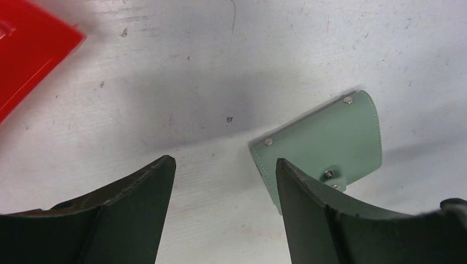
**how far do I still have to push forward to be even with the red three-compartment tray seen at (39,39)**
Close to 0.8 centimetres.

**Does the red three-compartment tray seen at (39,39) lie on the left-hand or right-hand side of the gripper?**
From what I can see, left.

